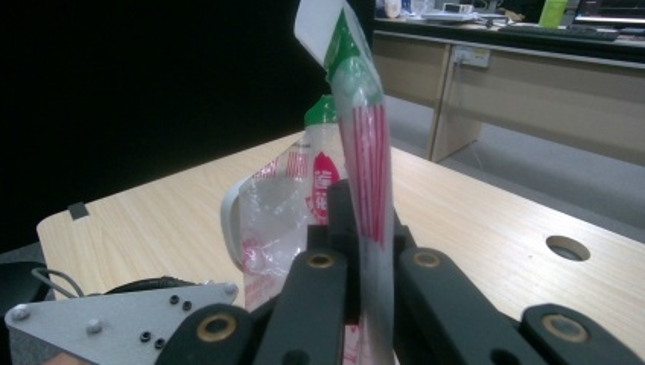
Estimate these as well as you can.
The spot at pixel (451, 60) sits 1.719 m from the camera.
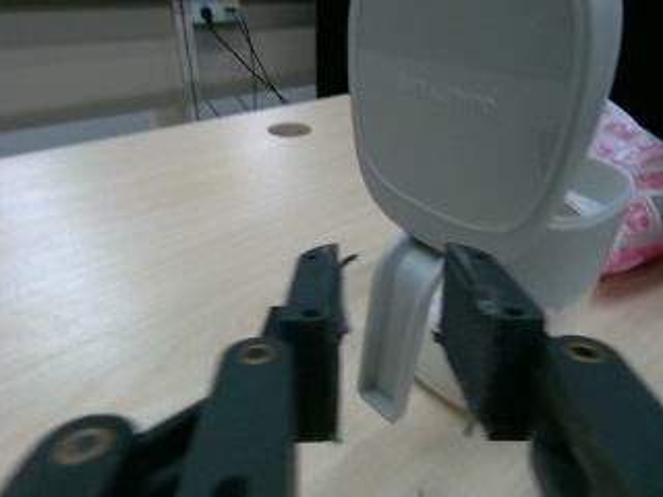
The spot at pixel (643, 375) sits 0.215 m from the camera.
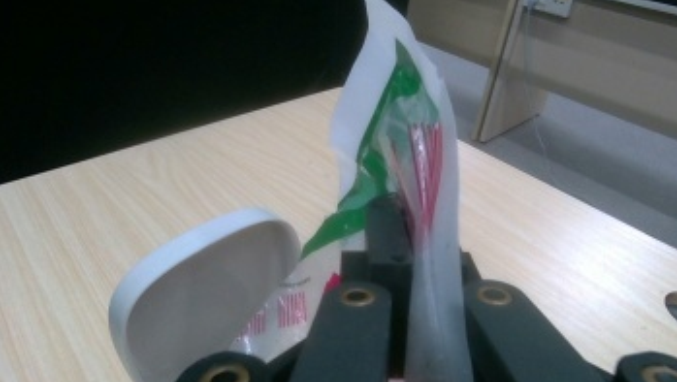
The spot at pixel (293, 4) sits 1.112 m from the camera.
